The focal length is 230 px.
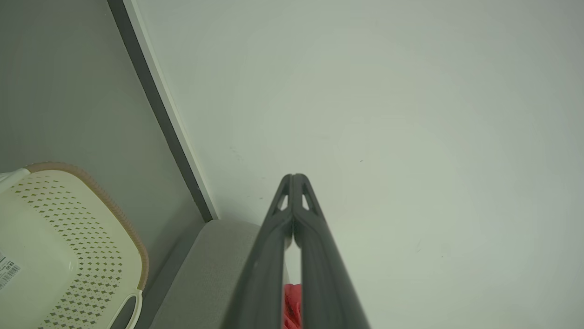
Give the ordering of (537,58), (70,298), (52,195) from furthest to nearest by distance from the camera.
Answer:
(537,58) > (70,298) > (52,195)

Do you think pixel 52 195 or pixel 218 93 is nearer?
pixel 52 195

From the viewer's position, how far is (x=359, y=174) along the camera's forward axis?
70.6 centimetres

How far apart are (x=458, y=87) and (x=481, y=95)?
66 millimetres

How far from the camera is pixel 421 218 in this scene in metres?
0.72

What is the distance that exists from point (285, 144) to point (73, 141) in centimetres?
48.6

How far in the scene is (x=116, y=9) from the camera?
49.9 centimetres

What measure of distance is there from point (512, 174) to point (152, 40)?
102.4 cm

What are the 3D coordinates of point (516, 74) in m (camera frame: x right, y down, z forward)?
(0.541, -0.218, 0.517)

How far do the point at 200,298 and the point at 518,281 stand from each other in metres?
1.15

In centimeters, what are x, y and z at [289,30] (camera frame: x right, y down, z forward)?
(-0.5, -30.7, 52.1)

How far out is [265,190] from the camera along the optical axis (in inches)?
30.06

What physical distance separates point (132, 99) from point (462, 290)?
4.480 ft

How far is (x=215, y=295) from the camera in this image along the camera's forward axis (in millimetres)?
534

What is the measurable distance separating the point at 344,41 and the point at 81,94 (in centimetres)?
59.2

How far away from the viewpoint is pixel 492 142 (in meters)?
0.59

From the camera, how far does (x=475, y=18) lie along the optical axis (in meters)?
0.48

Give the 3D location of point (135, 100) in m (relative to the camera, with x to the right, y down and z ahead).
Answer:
(-0.424, -0.174, 0.604)

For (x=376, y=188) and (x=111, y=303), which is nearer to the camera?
(x=111, y=303)

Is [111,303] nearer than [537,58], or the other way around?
[111,303]

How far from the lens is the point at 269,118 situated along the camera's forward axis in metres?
0.63

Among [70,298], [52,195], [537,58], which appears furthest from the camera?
[537,58]

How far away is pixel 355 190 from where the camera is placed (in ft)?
2.39
